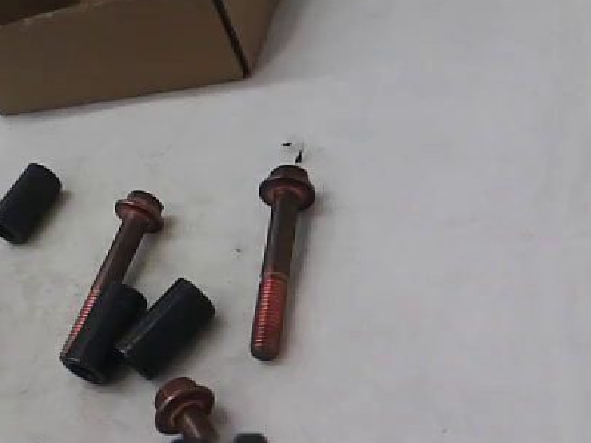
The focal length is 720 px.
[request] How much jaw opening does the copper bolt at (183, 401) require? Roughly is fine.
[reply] 0.02 m
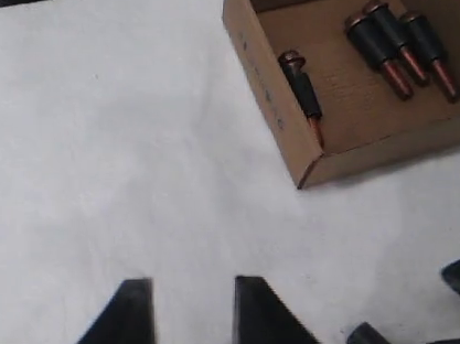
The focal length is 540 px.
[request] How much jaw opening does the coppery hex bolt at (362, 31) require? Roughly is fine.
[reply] 0.02 m
